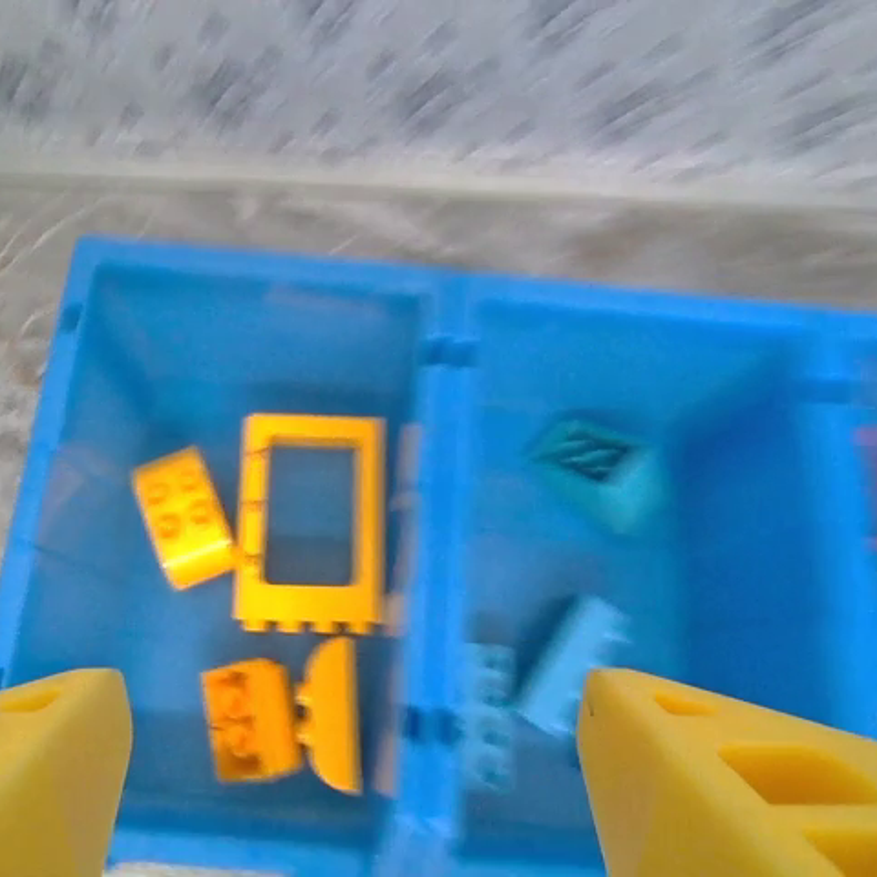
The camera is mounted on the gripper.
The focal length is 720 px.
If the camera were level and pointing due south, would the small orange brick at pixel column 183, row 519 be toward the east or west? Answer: east
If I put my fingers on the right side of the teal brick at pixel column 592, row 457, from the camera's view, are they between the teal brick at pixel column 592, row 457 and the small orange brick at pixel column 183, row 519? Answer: no
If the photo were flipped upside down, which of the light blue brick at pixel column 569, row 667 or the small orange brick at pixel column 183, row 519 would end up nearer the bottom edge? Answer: the small orange brick
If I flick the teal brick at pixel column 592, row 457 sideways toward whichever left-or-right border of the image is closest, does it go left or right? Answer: right
